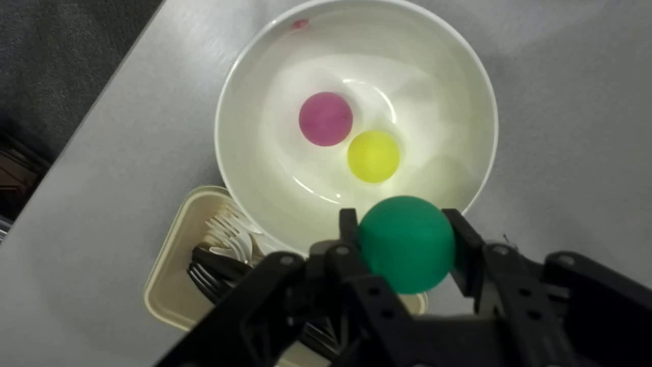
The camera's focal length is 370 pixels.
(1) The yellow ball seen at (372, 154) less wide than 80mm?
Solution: Yes
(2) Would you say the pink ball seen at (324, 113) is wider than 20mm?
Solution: Yes
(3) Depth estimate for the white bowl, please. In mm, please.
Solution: Approx. 264mm
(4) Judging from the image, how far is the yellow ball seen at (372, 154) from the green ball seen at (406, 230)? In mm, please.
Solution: Approx. 140mm
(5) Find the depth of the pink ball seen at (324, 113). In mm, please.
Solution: Approx. 263mm
